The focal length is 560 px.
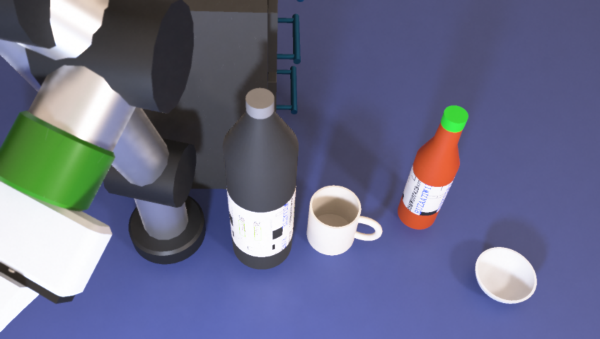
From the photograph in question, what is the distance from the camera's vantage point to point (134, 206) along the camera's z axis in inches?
34.11

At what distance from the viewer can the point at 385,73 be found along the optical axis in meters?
1.068

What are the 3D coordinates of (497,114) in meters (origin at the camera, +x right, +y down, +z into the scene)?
(0.358, -0.100, 1.018)

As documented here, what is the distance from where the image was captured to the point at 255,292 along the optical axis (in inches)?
31.17

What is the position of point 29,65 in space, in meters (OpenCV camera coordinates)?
(-0.186, -0.072, 0.387)

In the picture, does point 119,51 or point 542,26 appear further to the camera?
point 542,26

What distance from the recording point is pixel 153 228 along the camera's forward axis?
77.1 cm

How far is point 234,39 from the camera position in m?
0.648

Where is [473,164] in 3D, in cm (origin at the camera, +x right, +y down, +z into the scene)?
(29.2, -0.9, 94.7)

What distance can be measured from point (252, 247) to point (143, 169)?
0.669ft

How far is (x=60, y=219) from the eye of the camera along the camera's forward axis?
38.2 cm

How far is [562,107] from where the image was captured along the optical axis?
1.035 meters

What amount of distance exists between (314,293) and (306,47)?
20.24 inches

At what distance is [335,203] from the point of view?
846 millimetres

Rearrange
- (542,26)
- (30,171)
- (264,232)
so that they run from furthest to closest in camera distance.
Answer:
(542,26), (264,232), (30,171)

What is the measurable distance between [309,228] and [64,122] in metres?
0.488

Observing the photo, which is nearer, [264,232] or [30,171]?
[30,171]

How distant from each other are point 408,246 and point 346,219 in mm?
102

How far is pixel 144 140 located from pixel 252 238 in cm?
22.0

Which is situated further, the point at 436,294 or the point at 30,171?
the point at 436,294

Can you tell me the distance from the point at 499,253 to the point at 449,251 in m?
0.070

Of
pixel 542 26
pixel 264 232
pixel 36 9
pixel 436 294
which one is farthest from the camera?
pixel 542 26

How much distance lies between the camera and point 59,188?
0.376 meters
